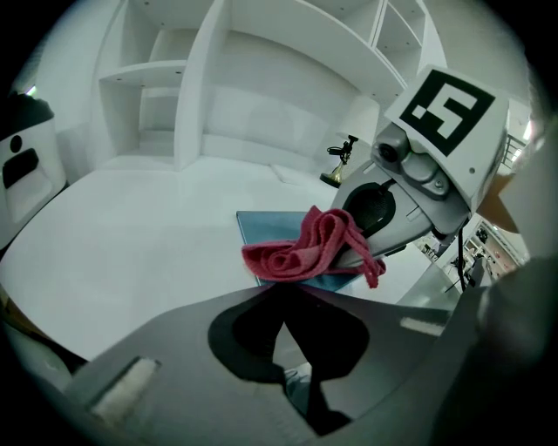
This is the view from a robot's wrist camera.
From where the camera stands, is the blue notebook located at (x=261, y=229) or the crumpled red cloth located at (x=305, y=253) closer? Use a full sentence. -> Between the blue notebook located at (x=261, y=229) and the crumpled red cloth located at (x=305, y=253), the lens is nearest to the crumpled red cloth.
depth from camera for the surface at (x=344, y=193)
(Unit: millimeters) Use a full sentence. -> The estimated depth of the surface at (x=344, y=193) from the camera is 136 millimeters.
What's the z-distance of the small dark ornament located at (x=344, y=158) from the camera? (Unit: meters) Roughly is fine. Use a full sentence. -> From the viewpoint of this photo, the small dark ornament located at (x=344, y=158) is 0.49 meters away.
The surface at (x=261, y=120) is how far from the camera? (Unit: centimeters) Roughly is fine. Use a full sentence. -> In this image, the depth of the surface at (x=261, y=120) is roughly 44 centimeters.
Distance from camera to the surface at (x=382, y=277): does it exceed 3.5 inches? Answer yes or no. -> yes
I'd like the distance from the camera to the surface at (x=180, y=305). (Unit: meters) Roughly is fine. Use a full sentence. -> From the lens, the surface at (x=180, y=305) is about 0.08 meters away.
